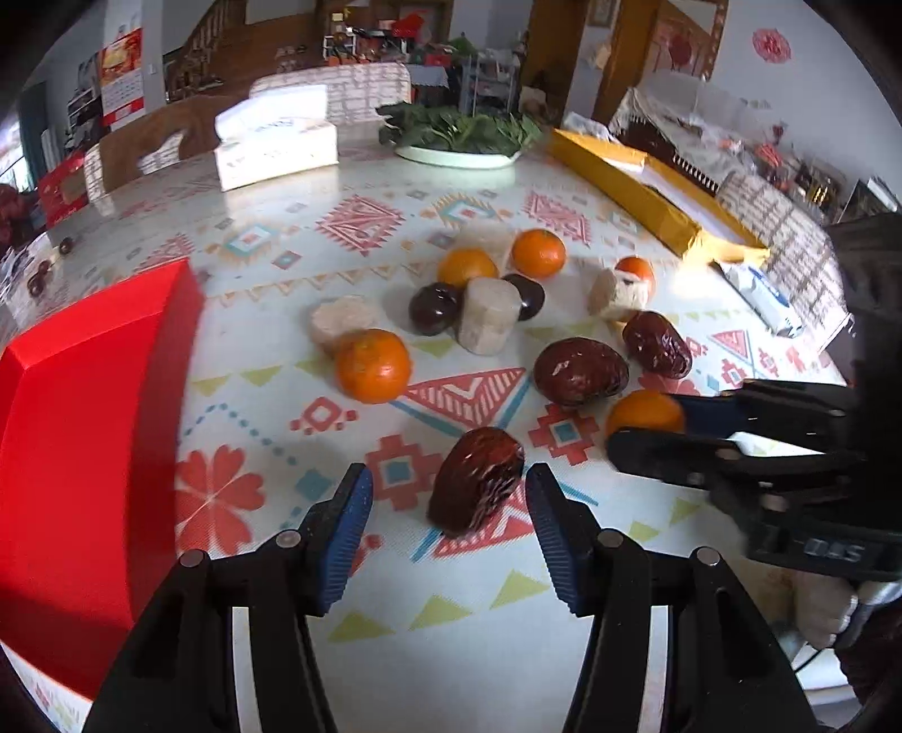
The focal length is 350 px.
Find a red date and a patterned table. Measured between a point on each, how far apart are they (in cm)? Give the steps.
Red date: pixel (477, 488), depth ≈ 11.3 cm
Patterned table: pixel (451, 621), depth ≈ 10.5 cm
Gap across the image ≈ 5.2 cm
Depth gap = 11.3 - 10.5 = 0.8 cm
Total distance = sqrt(gap across the image^2 + depth gap^2) = sqrt(5.2^2 + 0.8^2) = 5.3 cm
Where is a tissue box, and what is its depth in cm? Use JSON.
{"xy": [277, 141], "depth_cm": 27.7}
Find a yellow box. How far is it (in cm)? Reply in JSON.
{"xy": [637, 186], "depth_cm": 31.4}
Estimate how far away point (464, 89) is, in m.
2.818
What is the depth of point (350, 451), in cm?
14.2
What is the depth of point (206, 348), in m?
0.165
